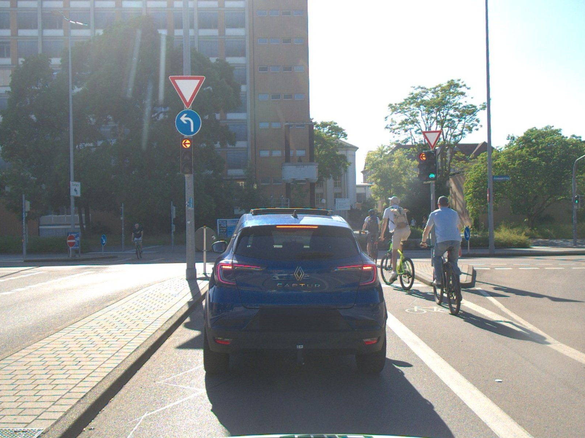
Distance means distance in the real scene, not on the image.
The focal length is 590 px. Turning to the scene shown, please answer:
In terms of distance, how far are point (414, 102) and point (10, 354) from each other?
66505mm

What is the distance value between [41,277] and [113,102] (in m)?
34.5

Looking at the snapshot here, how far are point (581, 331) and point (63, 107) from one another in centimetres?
4985

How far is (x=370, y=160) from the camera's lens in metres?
79.3

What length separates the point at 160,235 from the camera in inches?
2220

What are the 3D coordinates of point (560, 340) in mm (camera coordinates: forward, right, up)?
(7506, 3411, -1473)

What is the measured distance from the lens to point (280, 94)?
79783mm

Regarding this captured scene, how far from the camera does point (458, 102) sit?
233 ft

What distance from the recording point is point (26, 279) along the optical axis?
17.1 m

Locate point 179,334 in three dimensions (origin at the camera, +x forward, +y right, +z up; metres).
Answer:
(7.76, -1.48, -1.45)

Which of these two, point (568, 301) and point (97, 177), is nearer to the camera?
point (568, 301)

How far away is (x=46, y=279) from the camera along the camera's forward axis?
16.6 meters

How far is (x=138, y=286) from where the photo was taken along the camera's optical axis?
44.7 feet

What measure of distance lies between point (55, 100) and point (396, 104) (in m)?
37.3

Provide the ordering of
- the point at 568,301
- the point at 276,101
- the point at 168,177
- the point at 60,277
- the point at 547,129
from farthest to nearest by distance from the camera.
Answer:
the point at 276,101 → the point at 168,177 → the point at 547,129 → the point at 60,277 → the point at 568,301

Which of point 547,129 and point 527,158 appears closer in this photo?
point 527,158

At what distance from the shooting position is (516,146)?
44.5 metres

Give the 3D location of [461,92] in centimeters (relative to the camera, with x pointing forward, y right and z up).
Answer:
(6819, 1953, 1403)

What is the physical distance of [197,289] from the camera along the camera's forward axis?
38.4 feet

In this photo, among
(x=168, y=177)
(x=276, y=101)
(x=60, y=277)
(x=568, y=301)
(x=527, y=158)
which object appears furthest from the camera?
(x=276, y=101)

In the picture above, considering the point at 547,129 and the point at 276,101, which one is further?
the point at 276,101

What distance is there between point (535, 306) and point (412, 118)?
64514mm

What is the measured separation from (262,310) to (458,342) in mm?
3198
